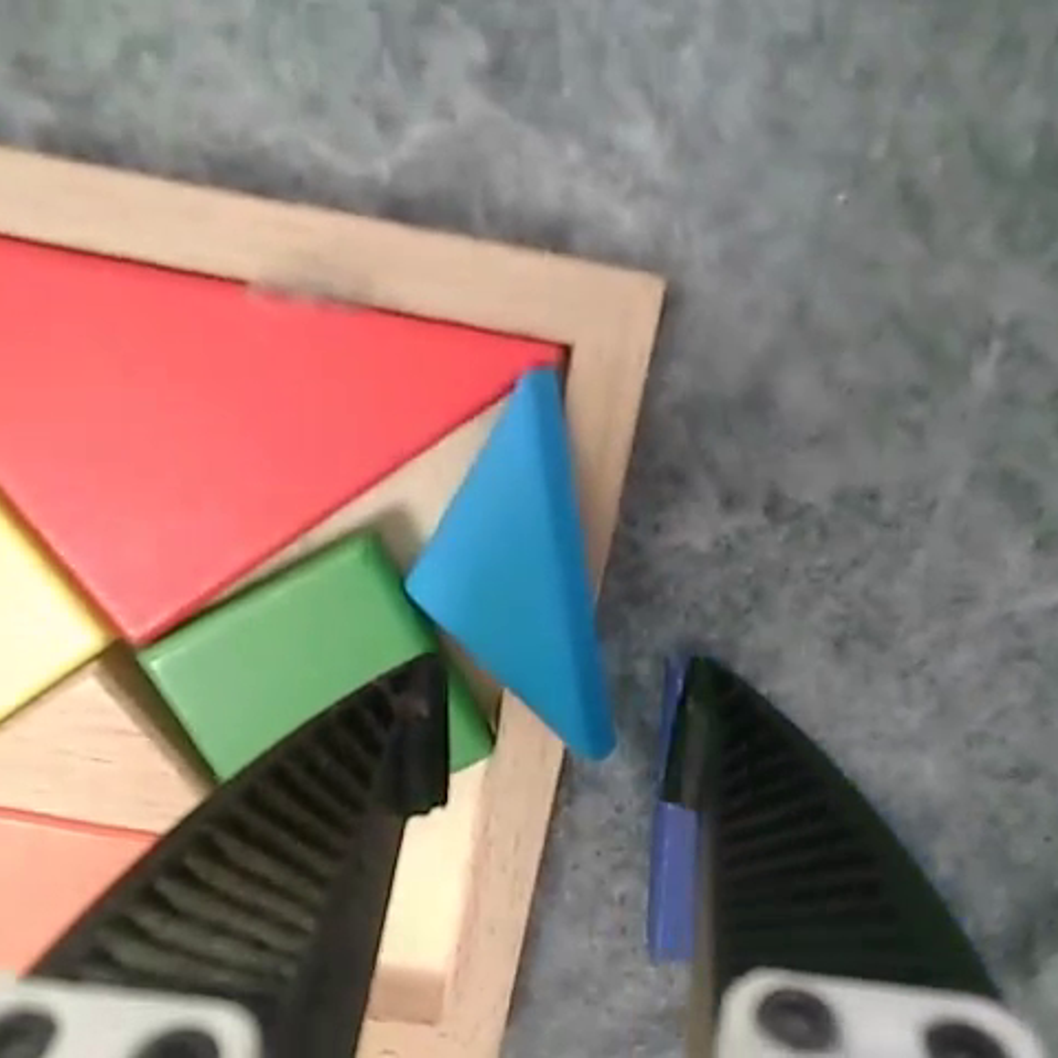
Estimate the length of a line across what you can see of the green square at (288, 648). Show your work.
Physical span ≈ 3.6 cm
Edges: (178, 718), (400, 579)
Span in pixels = √((400 − 178)² + (718 − 579)²) = 262 px
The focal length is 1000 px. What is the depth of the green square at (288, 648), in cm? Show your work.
Depth = focal length × physical span ÷ span in pixels = 1000 × 3.6 ÷ 262 = 13.7 cm
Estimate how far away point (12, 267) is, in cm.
12.1
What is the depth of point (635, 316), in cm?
12.1
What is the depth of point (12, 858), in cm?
14.3
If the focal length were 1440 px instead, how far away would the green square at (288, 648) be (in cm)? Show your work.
Depth = focal length × physical span ÷ span in pixels = 1440 × 3.6 ÷ 262 = 19.8 cm
